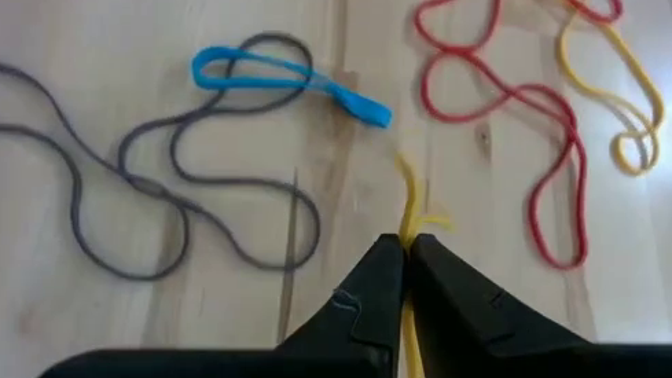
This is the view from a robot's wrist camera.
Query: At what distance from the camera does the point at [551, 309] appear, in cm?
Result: 18
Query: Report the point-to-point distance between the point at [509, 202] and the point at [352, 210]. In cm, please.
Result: 7
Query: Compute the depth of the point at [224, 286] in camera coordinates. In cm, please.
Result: 16
